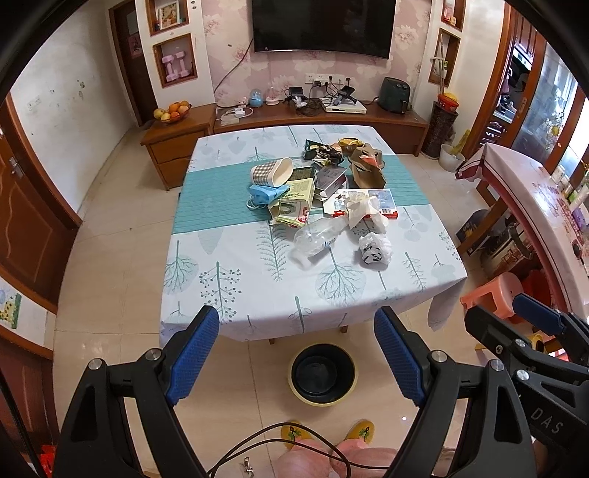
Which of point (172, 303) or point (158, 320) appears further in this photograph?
point (158, 320)

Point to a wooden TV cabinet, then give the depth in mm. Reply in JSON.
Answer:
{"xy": [320, 119], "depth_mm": 1416}

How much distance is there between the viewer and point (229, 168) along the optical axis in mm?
600

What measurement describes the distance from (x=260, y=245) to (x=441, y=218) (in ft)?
4.972

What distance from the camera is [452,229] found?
134.9 centimetres

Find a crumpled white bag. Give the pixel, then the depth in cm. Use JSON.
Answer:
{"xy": [374, 248], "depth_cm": 40.6}

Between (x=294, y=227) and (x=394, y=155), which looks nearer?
(x=294, y=227)

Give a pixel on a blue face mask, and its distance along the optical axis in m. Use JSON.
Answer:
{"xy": [266, 194], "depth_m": 0.446}

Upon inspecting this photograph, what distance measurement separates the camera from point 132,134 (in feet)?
7.375

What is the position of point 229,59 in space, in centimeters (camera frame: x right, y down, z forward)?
(-47.6, -142.6, 119.9)

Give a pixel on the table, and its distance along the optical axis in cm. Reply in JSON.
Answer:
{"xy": [236, 279], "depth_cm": 41.7}

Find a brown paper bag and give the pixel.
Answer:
(366, 167)

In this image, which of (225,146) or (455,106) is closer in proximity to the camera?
(225,146)

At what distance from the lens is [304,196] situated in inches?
18.03

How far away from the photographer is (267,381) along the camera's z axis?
0.877m

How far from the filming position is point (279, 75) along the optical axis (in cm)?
140.5

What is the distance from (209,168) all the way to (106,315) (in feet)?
3.839

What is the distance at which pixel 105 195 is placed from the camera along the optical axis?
5.178ft

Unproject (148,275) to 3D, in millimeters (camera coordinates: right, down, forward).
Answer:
(-864, 157, 1146)

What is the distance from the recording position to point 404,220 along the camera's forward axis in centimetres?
49.9

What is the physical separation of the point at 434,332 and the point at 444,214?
934mm

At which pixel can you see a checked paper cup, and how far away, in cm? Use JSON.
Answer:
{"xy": [271, 172], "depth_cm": 47.6}

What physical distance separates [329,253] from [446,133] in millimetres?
2124
